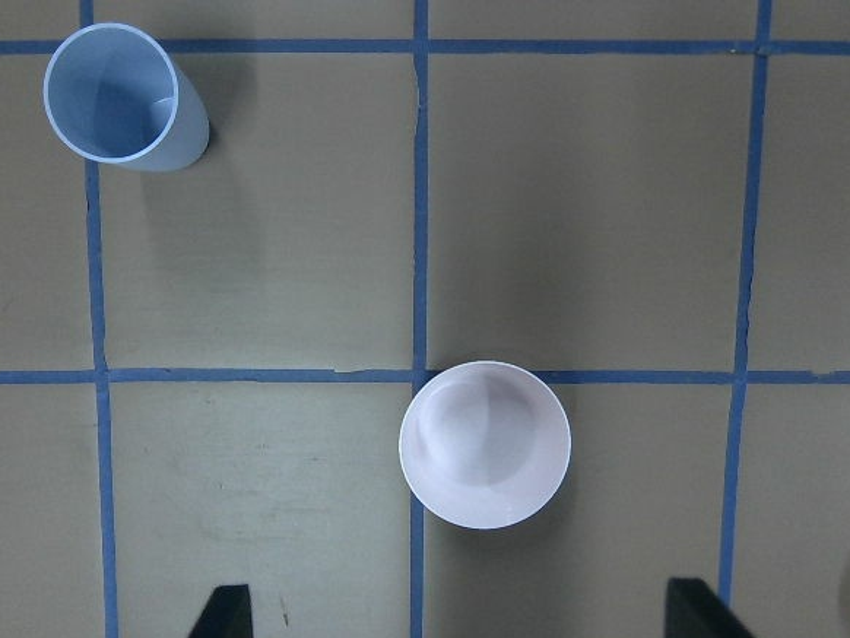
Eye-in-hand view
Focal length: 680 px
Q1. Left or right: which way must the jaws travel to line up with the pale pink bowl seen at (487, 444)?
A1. right

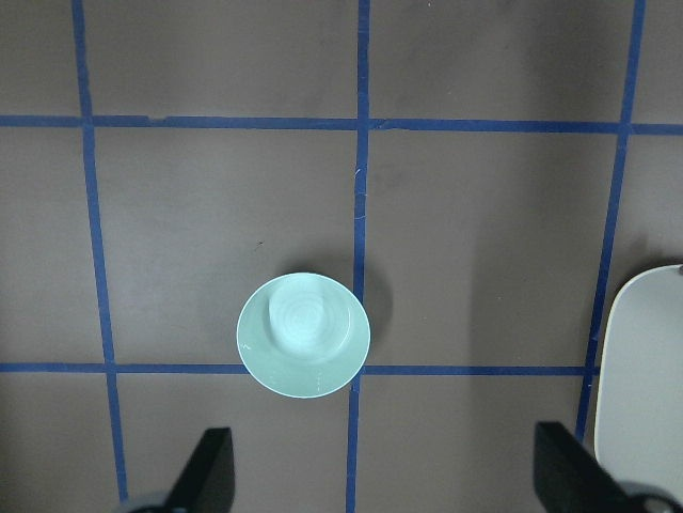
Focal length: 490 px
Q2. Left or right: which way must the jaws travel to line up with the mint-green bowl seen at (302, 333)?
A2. left

